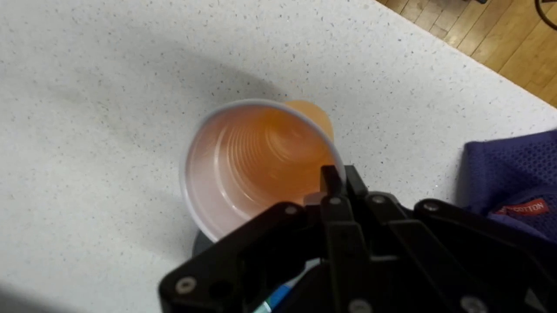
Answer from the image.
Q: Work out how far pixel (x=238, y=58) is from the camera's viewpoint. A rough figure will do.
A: Around 30 centimetres.
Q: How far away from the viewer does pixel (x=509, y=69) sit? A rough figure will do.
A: Pixel (x=509, y=69) sits about 114 centimetres away.
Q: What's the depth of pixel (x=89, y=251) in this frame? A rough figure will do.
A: Estimated at 42 centimetres.
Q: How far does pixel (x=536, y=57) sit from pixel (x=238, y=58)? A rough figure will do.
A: Straight line: 126 centimetres.
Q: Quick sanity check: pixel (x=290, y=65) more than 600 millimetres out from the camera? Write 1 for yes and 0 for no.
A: 0
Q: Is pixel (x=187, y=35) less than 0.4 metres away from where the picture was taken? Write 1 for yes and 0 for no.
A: 1
